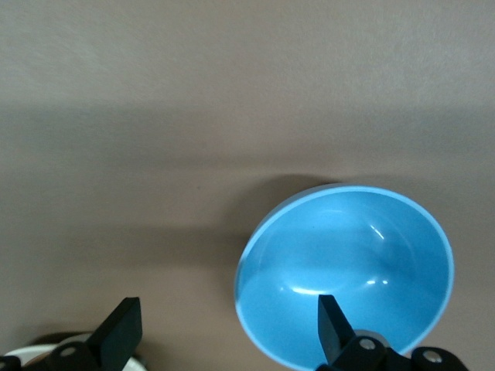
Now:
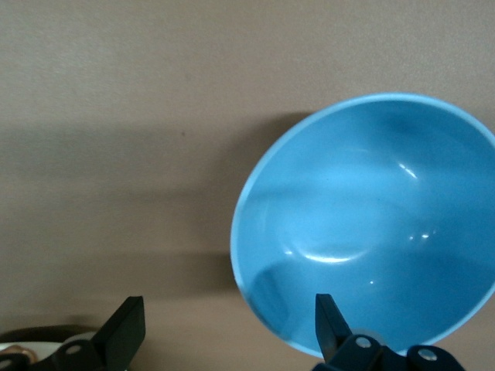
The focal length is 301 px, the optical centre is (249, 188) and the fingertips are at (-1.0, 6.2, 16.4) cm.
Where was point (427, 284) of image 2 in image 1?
[387, 314]
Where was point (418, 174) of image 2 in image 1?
[383, 232]
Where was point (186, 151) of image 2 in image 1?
[200, 201]
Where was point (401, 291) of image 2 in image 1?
[369, 315]
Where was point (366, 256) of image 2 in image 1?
[341, 291]
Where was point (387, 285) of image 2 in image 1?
[356, 313]
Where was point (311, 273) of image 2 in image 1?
[297, 303]
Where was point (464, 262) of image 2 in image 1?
[416, 298]
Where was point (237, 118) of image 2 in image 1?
[245, 176]
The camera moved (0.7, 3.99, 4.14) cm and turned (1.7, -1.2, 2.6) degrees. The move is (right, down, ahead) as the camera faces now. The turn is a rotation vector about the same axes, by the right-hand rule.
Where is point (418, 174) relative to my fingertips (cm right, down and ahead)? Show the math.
In image 1: (383, 232)
Lens distortion: small
With the camera's turn undone = (383, 232) rotated by (-1.7, 1.2, -2.6) degrees = (393, 235)
Parallax in y = 235 - 174 = 61 px
Pixels from centre = 235 - 188 = 47 px
Depth = (focal length · move down - pixels from centre · move ahead) / parallax = (301 · 3.99 - 47 · 4.14) / 61 = (1200.99 - 194.58) / 61 = 1006.41 / 61 = 16.5 cm
Right of the camera = (x - centre x) · depth / focal length = (418 - 249) · 16.5 / 301 = 9.3 cm
Down from the camera = (y - centre y) · depth / focal length = (174 - 188) · 16.5 / 301 = -0.8 cm
From the fingertips = (right, down, depth) - fingertips = (9.3, -0.8, 16.5) - (-1.0, 6.2, 16.4) = (10.3, -7.0, 0.1) cm
Would the fingertips close on that exact spot? no
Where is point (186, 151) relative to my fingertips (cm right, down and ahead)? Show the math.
In image 1: (200, 201)
Lens distortion: small
With the camera's turn undone = (200, 201) rotated by (-1.7, 1.2, -2.6) degrees = (207, 212)
Parallax in y = 212 - 151 = 61 px
Pixels from centre = 212 - 188 = 24 px
Depth = (focal length · move down - pixels from centre · move ahead) / parallax = (301 · 3.99 - 24 · 4.14) / 61 = (1200.99 - 99.36) / 61 = 1101.63 / 61 = 18.1 cm
Right of the camera = (x - centre x) · depth / focal length = (186 - 249) · 18.1 / 301 = -3.8 cm
Down from the camera = (y - centre y) · depth / focal length = (151 - 188) · 18.1 / 301 = -2.2 cm
From the fingertips = (right, down, depth) - fingertips = (-3.8, -2.2, 18.1) - (-1.0, 6.2, 16.4) = (-2.8, -8.4, 1.7) cm
Would the fingertips close on that exact spot? no
